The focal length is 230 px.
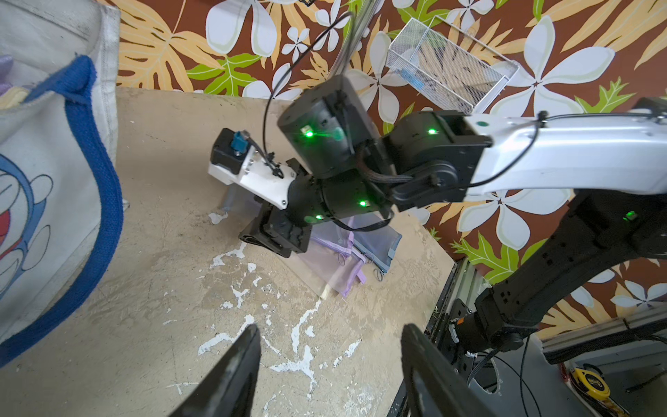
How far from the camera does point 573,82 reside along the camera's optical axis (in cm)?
51.5

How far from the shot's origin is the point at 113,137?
254mm

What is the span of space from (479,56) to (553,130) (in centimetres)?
54.5

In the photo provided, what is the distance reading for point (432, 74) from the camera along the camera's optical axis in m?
0.685

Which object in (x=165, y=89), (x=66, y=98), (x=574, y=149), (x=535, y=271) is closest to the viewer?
(x=66, y=98)

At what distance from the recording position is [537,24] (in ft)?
1.729

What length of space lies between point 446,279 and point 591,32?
0.587 meters

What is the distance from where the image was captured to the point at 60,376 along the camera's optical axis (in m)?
0.212

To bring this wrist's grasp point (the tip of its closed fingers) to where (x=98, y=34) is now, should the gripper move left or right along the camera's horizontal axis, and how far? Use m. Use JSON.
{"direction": "left", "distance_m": 0.174}

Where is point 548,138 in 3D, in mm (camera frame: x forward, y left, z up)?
(194, -180, 53)

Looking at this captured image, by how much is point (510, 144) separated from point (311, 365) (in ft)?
1.112

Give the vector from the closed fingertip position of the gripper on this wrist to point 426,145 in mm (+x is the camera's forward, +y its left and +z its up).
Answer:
(99, -78, 98)

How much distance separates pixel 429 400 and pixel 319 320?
0.318 m

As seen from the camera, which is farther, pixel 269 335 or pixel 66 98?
pixel 269 335

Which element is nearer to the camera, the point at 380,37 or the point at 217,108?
the point at 217,108

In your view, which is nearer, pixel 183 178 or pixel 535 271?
pixel 535 271

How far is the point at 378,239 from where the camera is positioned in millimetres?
557

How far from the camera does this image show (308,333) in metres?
0.351

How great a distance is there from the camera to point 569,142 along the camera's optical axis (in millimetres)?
193

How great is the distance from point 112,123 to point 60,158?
0.074 m

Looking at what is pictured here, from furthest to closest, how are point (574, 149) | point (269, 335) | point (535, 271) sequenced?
point (535, 271) > point (269, 335) > point (574, 149)

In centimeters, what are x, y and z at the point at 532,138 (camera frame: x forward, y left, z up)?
(19.6, -16.8, 5.3)

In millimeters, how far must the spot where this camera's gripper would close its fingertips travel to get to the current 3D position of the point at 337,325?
317

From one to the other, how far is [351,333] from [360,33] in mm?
832

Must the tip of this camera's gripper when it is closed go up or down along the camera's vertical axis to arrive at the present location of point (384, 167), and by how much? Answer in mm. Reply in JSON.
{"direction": "up", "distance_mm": 83}

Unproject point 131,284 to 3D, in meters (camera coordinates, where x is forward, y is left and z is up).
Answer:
(0.278, 0.239, -0.087)

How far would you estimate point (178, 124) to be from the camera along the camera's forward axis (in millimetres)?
468
